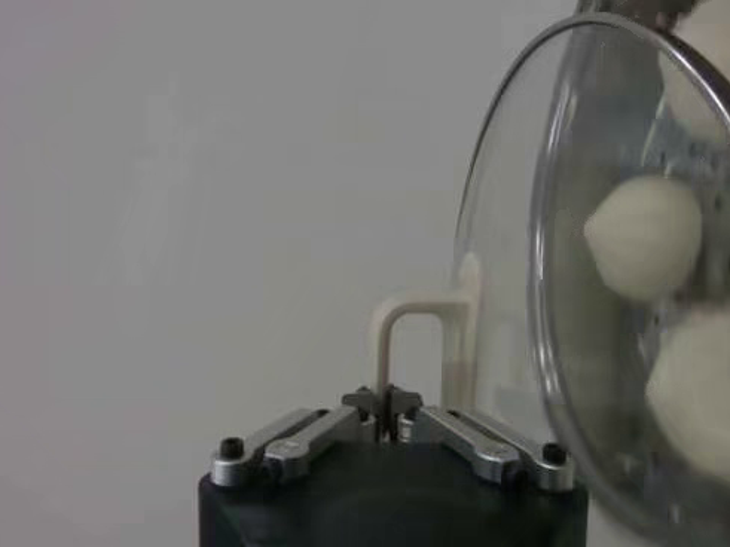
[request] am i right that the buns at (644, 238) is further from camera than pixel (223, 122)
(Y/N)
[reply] N
